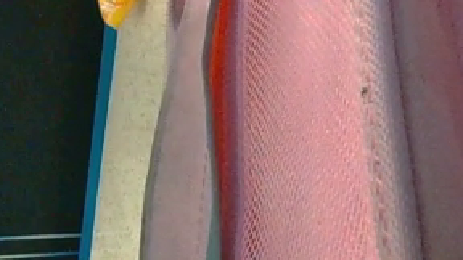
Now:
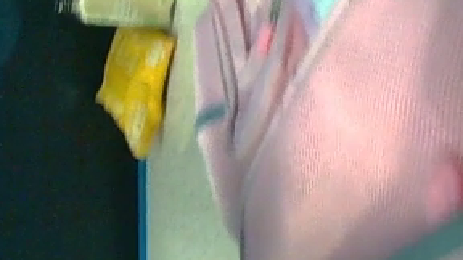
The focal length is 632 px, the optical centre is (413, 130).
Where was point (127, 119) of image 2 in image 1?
out of view
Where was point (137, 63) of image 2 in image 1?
out of view
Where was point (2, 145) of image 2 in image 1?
out of view
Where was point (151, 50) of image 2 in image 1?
out of view
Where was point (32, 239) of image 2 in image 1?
out of view
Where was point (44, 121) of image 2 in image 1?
out of view
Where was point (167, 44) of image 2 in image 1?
out of view
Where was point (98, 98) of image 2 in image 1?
out of view
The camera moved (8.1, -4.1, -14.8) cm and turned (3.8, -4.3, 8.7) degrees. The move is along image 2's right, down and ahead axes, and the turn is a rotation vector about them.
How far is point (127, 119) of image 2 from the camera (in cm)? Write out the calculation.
Same point in image 1: out of view, so can't triangulate
Depth ≈ 64.9 cm
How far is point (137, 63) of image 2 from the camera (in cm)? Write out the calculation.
Same point in image 1: out of view, so can't triangulate
Depth ≈ 62.8 cm
